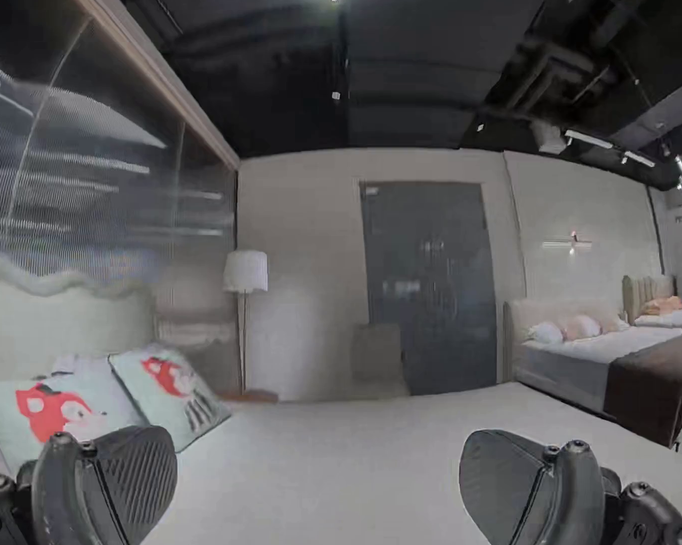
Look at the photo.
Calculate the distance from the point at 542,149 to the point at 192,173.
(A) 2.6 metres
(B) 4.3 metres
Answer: B
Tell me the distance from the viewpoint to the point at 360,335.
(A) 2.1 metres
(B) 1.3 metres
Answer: A
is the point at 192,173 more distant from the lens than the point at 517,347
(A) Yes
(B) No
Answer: B
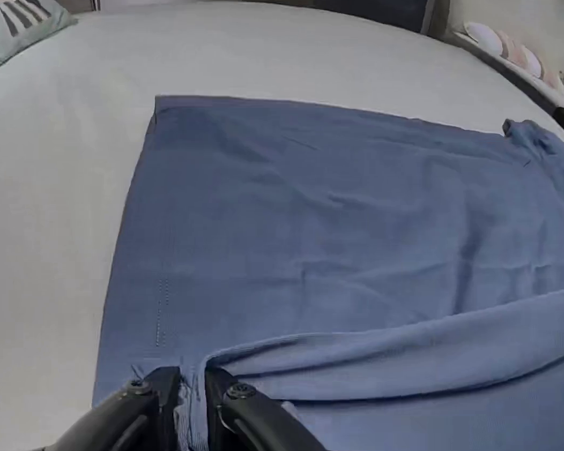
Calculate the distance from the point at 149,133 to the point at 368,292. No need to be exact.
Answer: 0.2 metres.
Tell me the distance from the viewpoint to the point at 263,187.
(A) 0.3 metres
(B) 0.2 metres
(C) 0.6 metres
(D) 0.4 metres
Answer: B
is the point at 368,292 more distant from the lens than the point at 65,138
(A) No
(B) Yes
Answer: A
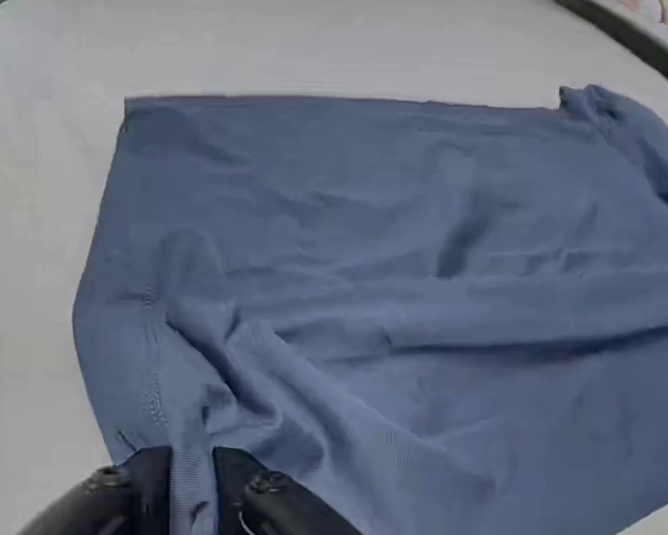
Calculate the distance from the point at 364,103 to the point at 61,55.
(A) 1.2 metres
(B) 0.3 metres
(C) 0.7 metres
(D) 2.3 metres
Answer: B
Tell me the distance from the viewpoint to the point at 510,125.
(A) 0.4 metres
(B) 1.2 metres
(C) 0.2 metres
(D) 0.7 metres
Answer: A
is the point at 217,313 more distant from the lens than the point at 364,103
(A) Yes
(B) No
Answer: B
